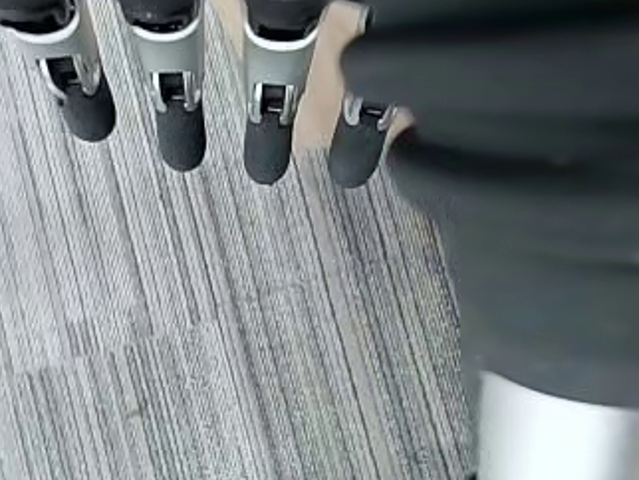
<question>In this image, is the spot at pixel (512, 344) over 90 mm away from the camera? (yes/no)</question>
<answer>no</answer>
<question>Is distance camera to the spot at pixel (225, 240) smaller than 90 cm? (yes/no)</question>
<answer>yes</answer>
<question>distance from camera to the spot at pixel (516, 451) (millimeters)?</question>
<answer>77 mm</answer>
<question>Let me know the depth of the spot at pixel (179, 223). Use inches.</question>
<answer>25.7 in</answer>
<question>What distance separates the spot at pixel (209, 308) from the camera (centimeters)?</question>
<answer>63.4 cm</answer>
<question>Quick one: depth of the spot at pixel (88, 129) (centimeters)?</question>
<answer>18.3 cm</answer>
